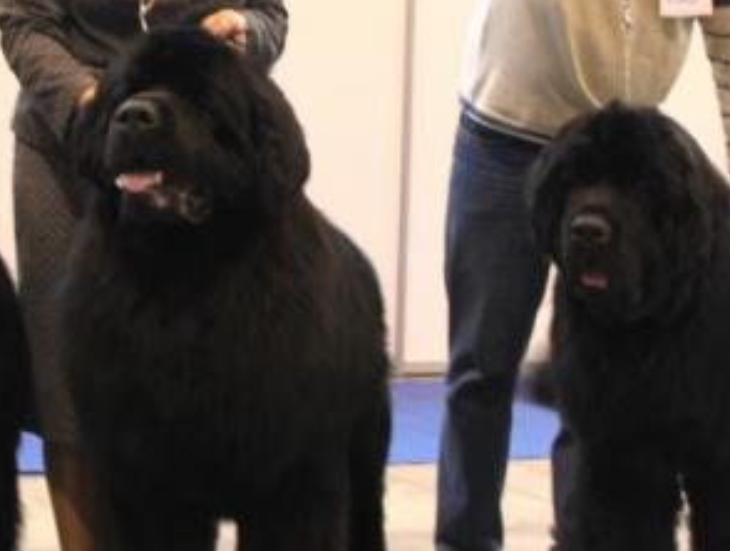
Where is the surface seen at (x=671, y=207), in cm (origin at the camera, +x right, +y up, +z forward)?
(54, 12, 269)

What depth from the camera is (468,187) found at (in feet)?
11.4

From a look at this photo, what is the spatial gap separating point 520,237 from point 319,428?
38.7 inches

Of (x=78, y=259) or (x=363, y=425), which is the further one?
(x=363, y=425)

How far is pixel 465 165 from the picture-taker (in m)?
3.51

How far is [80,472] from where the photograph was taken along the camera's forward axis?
296cm

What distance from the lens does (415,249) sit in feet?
24.5

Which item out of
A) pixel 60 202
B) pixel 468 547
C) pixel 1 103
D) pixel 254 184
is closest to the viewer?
pixel 254 184

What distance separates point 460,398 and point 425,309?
13.0 feet

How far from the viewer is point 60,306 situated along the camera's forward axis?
8.54 feet

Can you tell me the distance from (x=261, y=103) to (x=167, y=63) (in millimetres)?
171

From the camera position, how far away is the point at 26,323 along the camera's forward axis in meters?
2.91

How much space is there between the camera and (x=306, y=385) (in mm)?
2574

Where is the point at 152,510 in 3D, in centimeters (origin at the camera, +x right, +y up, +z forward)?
(-38, -42, 265)

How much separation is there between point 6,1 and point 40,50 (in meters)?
0.16

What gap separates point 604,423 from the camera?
2803 millimetres

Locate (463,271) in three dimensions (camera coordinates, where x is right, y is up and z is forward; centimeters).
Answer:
(23, 1, 351)

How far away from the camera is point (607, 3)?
3269 millimetres

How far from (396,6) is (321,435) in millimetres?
5035

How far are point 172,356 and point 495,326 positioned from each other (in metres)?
1.17

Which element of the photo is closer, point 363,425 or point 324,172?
point 363,425

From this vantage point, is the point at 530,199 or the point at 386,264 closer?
the point at 530,199

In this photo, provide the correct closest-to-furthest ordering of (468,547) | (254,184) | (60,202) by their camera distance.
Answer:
(254,184) → (60,202) → (468,547)
